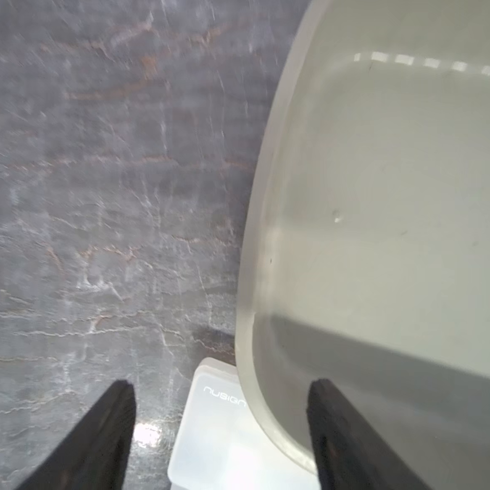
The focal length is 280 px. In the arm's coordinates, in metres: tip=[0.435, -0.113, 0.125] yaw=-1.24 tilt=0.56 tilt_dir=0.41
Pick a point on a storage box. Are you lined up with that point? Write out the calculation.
Storage box: pixel (420, 169)
Spot straight below the gripper: (223, 324)
Gap right in the picture ≈ 0.136 m
Gap up in the picture ≈ 0.100 m
Picture right, in the arm's axes = (cos(yaw), sin(yaw)) = (cos(-1.24), sin(-1.24)) = (0.325, -0.946)
Picture up, in the arm's axes = (-sin(yaw), cos(yaw)) = (0.946, 0.325)
Move = gap right · picture right + gap up · picture up = 0.136 · (0.325, -0.946) + 0.100 · (0.946, 0.325) = (0.139, -0.096) m
Target = tip + move = (0.435, -0.113) + (0.139, -0.096) = (0.574, -0.209) m
Distance to move = √(0.139² + (-0.096)²) = 0.169 m
Lined up (within 0.02 m)? 0.169 ≥ 0.02, so no
